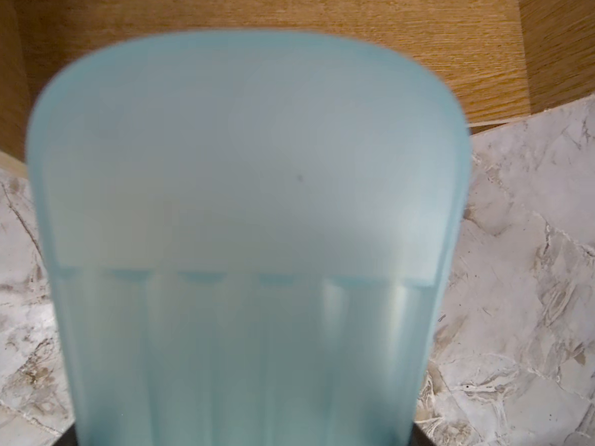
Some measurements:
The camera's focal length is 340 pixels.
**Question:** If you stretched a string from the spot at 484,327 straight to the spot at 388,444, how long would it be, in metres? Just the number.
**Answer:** 0.449

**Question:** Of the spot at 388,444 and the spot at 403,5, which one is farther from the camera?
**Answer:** spot at 403,5

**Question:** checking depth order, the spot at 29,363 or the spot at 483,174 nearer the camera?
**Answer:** spot at 29,363

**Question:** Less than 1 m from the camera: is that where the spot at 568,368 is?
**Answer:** yes

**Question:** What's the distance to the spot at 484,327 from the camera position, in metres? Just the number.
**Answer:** 0.464

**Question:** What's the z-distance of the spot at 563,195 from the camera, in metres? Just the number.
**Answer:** 0.517

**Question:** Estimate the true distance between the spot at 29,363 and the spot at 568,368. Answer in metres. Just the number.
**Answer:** 0.648

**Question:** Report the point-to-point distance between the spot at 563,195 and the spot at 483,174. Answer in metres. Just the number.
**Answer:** 0.130

